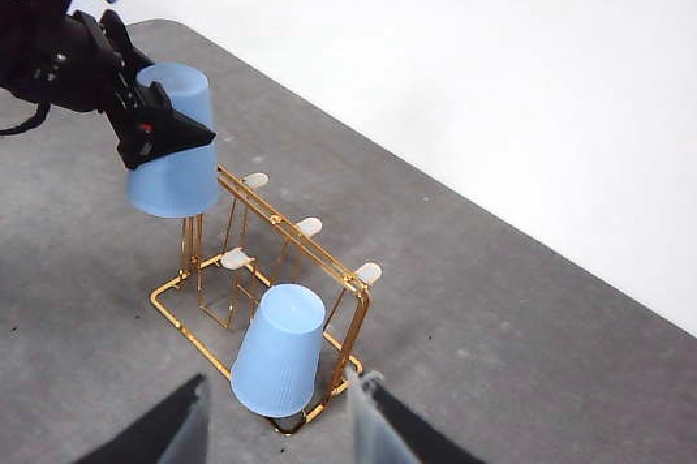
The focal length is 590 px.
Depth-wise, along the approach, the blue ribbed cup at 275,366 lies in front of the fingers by 33 centimetres.
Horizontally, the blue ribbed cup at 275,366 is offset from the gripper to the left.
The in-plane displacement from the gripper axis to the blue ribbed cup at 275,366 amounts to 1 centimetre to the left and 18 centimetres down.
